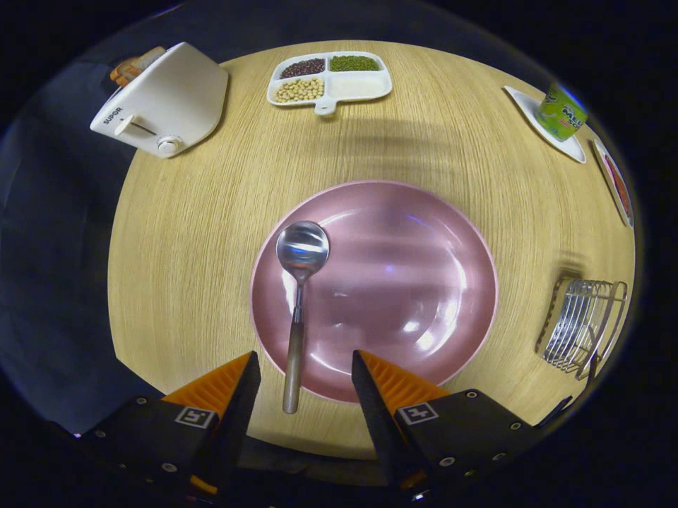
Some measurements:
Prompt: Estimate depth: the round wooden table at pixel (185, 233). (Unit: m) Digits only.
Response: 0.250

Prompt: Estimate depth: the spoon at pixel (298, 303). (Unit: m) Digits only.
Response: 0.203

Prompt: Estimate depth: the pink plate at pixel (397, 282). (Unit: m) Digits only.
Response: 0.198

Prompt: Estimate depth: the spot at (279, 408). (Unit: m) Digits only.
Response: 0.220

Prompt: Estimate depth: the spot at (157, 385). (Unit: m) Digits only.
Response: 0.265

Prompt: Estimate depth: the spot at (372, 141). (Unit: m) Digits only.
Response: 0.215

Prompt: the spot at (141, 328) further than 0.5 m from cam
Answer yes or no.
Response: no

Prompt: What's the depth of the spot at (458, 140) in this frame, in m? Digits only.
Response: 0.199

